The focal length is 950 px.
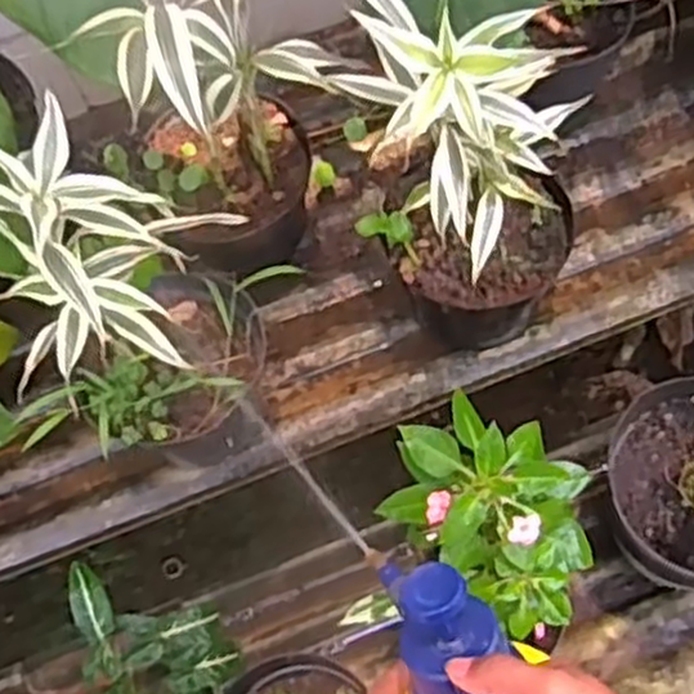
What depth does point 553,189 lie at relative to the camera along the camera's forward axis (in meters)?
0.932

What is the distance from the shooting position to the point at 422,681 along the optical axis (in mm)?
504

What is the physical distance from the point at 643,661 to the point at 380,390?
0.486 meters

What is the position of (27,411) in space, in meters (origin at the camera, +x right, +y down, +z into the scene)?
(-0.262, 0.054, 0.800)

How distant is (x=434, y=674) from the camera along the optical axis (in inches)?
19.59

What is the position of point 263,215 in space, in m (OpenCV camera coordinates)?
(-0.083, -0.131, 0.982)

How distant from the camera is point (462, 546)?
0.842 meters

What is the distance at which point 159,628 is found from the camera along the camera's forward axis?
91.2cm

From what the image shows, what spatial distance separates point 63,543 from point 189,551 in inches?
34.89

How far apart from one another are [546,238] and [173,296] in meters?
0.364

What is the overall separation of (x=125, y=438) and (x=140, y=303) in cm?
13.7

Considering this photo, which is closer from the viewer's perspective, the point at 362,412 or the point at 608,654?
the point at 362,412

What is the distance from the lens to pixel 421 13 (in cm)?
76.7

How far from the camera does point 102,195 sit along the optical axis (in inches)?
27.64

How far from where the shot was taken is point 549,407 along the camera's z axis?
1755 mm

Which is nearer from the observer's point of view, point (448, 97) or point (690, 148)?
point (448, 97)

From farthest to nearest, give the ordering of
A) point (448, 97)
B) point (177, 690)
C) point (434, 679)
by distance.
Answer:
point (177, 690) > point (448, 97) > point (434, 679)

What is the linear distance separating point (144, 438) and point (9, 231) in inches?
8.90

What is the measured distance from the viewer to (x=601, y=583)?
3.806 ft

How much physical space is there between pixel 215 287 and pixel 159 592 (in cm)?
103.5

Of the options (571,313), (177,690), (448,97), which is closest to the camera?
(448,97)

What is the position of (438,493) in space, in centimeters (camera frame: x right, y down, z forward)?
(8.1, 13.1, 83.1)
